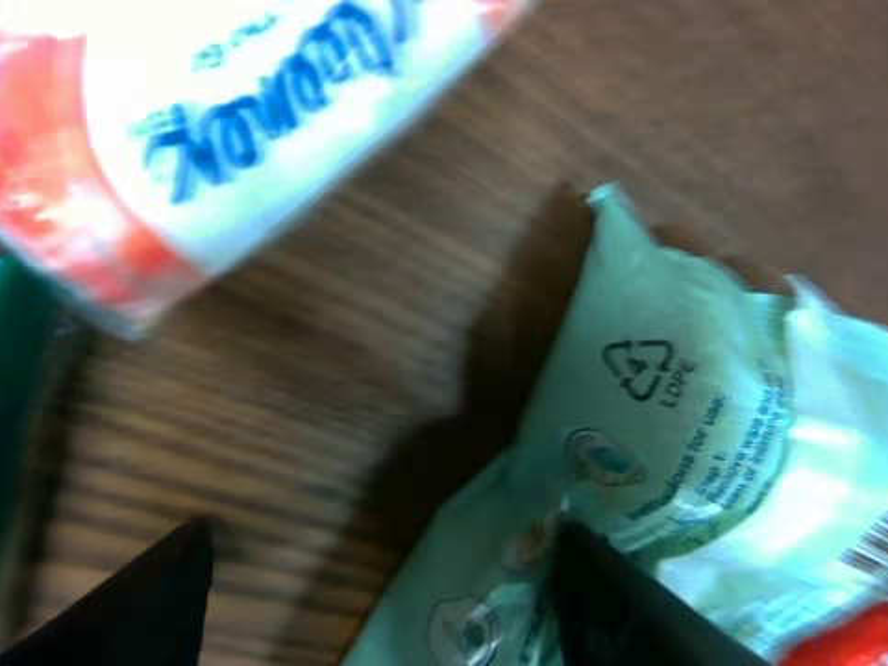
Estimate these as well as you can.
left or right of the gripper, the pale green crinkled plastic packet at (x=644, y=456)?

Right

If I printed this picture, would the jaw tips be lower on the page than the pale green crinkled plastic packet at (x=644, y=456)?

Yes

